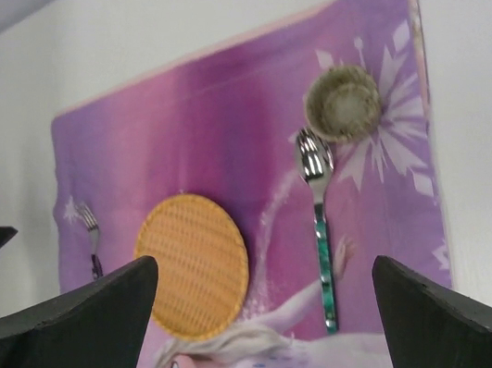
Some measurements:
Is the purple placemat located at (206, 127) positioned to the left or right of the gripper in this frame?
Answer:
left
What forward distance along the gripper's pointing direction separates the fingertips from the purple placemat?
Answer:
298 mm
